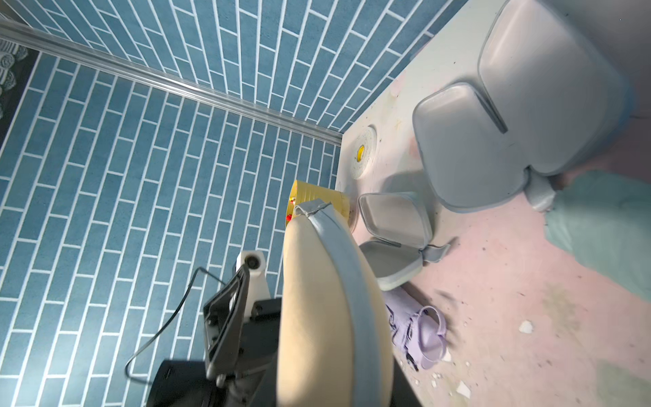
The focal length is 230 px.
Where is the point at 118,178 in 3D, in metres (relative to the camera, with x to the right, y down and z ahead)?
(-0.559, -0.081, 0.606)

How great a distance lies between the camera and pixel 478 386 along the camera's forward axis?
225 millimetres

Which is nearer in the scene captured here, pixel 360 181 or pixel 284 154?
pixel 360 181

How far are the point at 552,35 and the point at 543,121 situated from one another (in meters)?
0.081

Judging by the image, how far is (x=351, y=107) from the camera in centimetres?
66.0

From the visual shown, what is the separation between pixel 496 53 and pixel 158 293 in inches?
32.69

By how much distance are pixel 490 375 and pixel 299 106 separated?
0.698 metres

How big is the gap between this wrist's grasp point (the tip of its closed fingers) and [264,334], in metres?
0.143

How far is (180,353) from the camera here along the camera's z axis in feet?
2.010

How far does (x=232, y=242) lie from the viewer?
68.6 centimetres

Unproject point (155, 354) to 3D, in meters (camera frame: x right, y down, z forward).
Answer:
(-0.452, 0.347, 0.594)

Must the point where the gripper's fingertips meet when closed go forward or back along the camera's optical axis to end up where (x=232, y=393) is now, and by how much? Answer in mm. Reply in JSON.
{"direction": "forward", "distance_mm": 87}

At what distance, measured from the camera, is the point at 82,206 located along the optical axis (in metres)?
0.577

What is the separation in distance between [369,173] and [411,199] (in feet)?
0.705

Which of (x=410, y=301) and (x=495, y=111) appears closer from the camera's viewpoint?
(x=495, y=111)

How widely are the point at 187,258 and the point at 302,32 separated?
1.970ft

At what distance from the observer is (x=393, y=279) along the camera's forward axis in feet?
0.954

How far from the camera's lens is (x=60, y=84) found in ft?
1.921

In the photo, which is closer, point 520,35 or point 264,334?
point 264,334

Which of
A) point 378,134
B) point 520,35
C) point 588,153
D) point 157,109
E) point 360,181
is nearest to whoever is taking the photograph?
point 588,153

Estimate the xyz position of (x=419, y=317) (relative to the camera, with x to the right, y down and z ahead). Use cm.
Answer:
(10.9, 11.9, 27.5)

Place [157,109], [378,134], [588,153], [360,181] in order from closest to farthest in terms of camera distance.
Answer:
[588,153]
[378,134]
[360,181]
[157,109]

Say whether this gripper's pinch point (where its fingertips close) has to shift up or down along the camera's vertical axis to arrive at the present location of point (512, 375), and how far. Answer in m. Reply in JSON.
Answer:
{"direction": "down", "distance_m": 0.084}

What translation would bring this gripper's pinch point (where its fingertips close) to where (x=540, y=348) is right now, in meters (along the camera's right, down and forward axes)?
(0.172, 0.053, 0.090)

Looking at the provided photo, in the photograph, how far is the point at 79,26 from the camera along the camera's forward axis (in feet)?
1.718

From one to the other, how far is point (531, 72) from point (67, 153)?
93.2cm

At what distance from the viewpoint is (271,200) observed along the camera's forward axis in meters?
0.737
